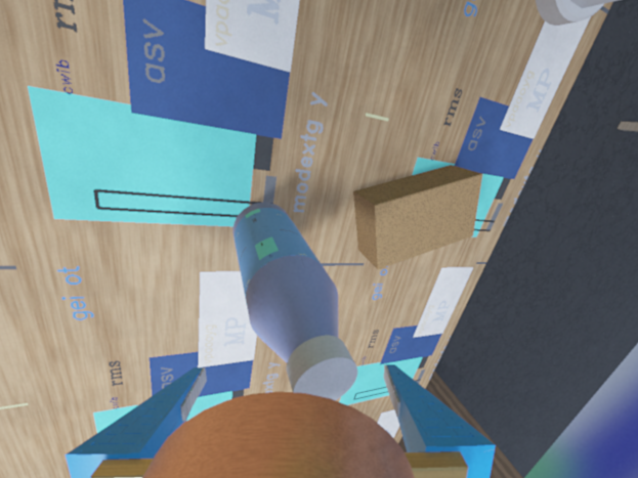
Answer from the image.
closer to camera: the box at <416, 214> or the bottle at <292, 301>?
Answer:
The bottle.
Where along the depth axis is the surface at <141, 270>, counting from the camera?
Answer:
240mm.
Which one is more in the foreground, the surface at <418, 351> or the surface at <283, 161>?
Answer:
The surface at <283, 161>.
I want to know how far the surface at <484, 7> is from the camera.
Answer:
241mm.
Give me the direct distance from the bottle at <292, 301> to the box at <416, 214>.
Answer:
167mm.
